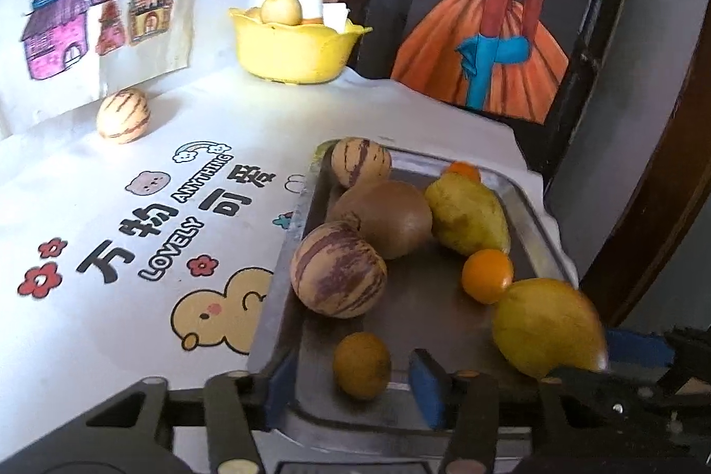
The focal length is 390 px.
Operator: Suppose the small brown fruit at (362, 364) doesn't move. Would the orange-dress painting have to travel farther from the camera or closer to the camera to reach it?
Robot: closer
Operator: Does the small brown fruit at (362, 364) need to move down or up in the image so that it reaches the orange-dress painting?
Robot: up
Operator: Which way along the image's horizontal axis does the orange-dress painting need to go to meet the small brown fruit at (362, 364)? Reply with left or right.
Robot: left
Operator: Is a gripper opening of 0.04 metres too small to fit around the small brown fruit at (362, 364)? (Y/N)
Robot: N.
